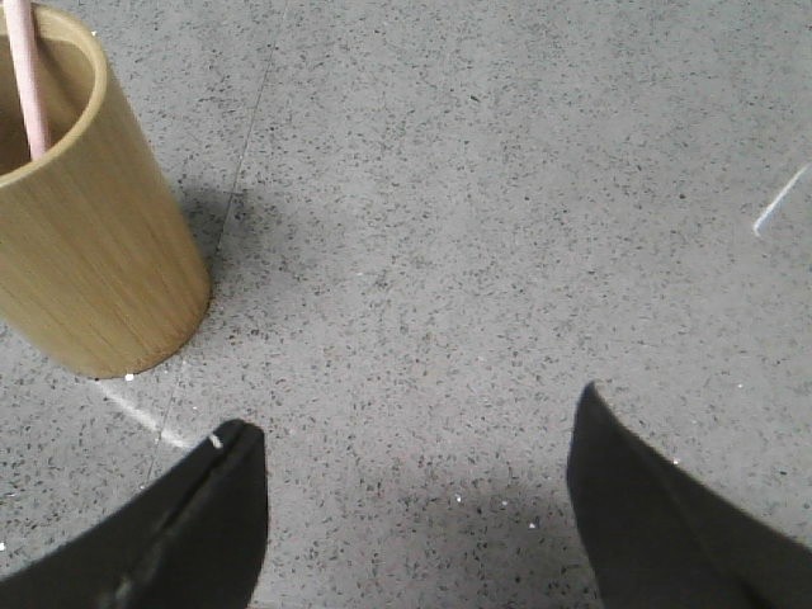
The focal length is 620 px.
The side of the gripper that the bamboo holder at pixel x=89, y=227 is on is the left.
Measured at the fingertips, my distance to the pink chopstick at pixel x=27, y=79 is nineteen centimetres.
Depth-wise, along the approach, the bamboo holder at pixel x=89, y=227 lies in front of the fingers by nine centimetres.
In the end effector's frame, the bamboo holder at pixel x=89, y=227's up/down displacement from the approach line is two centimetres up.
